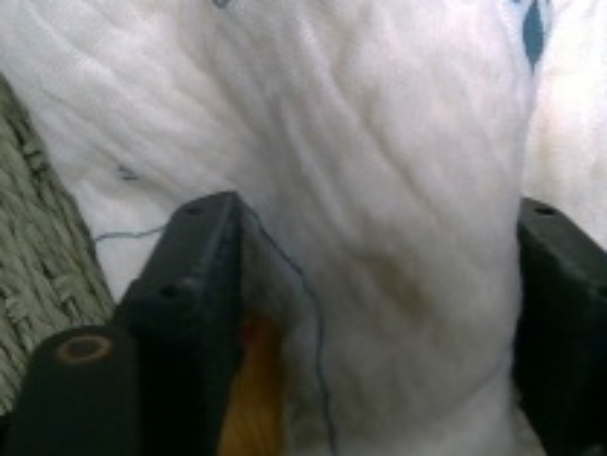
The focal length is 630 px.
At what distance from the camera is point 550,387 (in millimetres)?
80

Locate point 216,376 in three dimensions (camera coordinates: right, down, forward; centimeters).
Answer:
(-1.1, 1.8, 7.8)

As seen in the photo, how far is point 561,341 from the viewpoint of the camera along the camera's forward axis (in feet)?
0.250

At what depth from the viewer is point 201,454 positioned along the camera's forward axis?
0.250 feet

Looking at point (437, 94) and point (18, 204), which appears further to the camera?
point (18, 204)

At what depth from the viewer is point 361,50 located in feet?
0.249

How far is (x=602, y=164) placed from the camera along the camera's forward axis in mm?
103

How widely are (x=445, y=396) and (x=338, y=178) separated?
0.107 ft

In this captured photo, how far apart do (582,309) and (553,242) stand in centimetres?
1.2

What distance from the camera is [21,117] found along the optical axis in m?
0.124

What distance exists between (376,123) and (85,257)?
0.075 metres

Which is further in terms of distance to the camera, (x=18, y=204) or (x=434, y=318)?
(x=18, y=204)

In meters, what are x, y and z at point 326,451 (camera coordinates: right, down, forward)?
(0.003, 0.031, 0.089)

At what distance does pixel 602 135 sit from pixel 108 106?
0.078 meters

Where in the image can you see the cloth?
(347, 103)

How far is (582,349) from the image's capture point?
73 millimetres

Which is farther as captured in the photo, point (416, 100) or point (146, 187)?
point (146, 187)

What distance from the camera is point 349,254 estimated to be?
8.3cm
